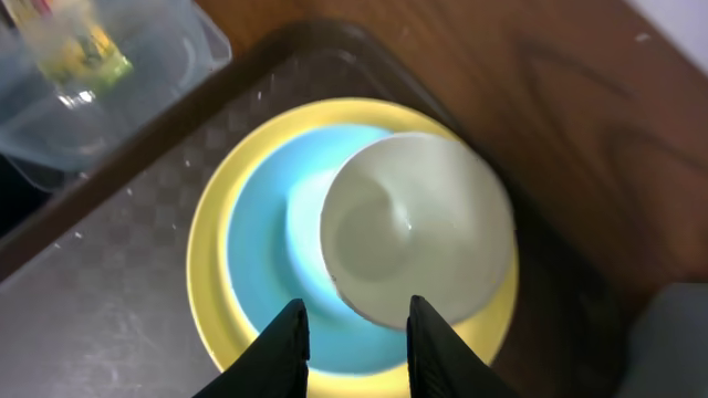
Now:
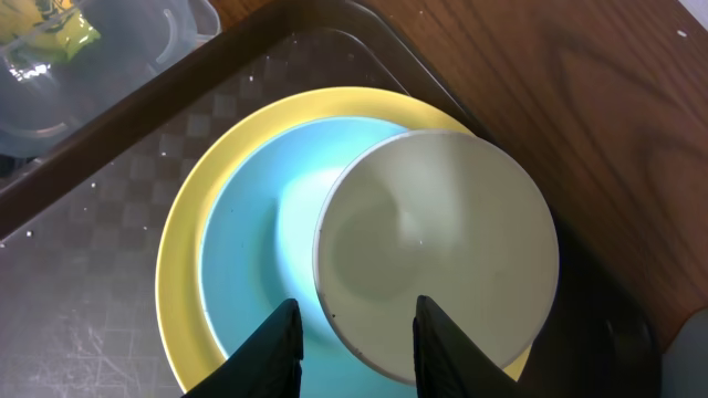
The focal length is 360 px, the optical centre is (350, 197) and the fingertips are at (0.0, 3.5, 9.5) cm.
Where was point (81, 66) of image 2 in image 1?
[116, 93]
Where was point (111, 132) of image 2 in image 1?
[142, 146]
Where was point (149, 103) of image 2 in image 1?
[174, 120]
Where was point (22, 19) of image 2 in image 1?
[71, 58]
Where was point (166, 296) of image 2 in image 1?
[196, 282]
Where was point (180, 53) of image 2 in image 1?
[198, 76]
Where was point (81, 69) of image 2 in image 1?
[116, 95]
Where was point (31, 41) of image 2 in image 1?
[78, 73]
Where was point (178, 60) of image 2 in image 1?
[197, 82]
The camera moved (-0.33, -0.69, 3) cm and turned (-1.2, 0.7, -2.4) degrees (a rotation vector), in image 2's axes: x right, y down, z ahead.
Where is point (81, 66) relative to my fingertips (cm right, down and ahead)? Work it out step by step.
In image 1: (116, 93)
Lens distortion: small
Corrected for the turn = (116, 93) rotated by (1.2, -0.7, 2.4) degrees = (113, 74)
Parallax in x = 113 - 81 = 32 px
Pixels from centre = 113 - 350 = -237 px
Depth = (focal length * move right - pixels from centre * move ahead) / parallax = (360 * (-0.33) - (-237) * 3) / 32 = (-118.8 - (-711)) / 32 = 592.2 / 32 = 18.5 cm
Right of the camera ~ -14.0 cm
Down from the camera ~ -6.8 cm
From the fingertips = (right, down, depth) - fingertips = (-14.0, -6.8, 18.5) - (0.0, 3.5, 9.5) = (-14.0, -10.3, 9.0) cm
If I closed now, would that point be between the fingertips? no
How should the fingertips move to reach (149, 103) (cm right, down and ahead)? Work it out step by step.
In image 1: (174, 120)
Lens distortion: small
Corrected for the turn = (174, 120) rotated by (1.2, -0.7, 2.4) degrees = (171, 104)
Parallax in x = 171 - 149 = 22 px
Pixels from centre = 171 - 350 = -179 px
Depth = (focal length * move right - pixels from centre * move ahead) / parallax = (360 * (-0.33) - (-179) * 3) / 22 = (-118.8 - (-537)) / 22 = 418.2 / 22 = 19.0 cm
Right of the camera = (x - centre x) * depth / focal length = (149 - 350) * 19.0 / 360 = -10.6 cm
Down from the camera = (y - centre y) * depth / focal length = (103 - 197) * 19.0 / 360 = -5.0 cm
From the fingertips = (right, down, depth) - fingertips = (-10.6, -5.0, 19.0) - (0.0, 3.5, 9.5) = (-10.6, -8.5, 9.5) cm
If I closed now, would that point be between the fingertips? no
